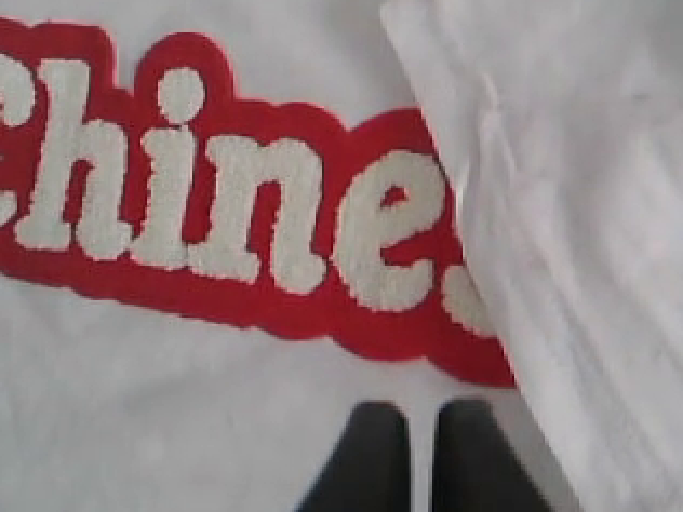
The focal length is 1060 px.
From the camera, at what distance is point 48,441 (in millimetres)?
360

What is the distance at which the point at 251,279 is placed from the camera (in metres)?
0.322

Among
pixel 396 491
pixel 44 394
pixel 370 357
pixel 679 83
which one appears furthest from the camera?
pixel 44 394

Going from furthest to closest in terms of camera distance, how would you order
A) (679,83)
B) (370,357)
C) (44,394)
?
(44,394) → (370,357) → (679,83)

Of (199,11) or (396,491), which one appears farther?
(199,11)

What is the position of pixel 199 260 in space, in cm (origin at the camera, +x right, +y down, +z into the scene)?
(-4.3, 0.1, 33.3)

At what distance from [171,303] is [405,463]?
0.243 m

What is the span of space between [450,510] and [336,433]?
0.209m

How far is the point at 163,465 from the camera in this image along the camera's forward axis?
33.3 cm

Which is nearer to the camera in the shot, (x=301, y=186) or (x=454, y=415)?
(x=454, y=415)

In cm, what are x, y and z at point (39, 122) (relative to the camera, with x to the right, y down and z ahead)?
(-10.3, -4.6, 37.5)

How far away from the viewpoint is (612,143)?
0.252 meters

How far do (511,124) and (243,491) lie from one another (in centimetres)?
13.3

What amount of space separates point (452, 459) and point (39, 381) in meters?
0.286

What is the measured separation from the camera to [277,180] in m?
0.320

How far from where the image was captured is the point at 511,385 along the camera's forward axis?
10.58 inches

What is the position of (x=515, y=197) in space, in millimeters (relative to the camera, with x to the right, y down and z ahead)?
(43, -15, 263)

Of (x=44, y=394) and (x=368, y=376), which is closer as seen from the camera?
(x=368, y=376)

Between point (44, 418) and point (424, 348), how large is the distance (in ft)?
0.475

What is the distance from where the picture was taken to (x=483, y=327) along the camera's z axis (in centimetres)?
27.4

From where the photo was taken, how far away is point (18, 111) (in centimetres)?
38.1

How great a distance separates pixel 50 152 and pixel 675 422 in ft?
0.753

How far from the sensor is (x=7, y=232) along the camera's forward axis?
37.8 cm
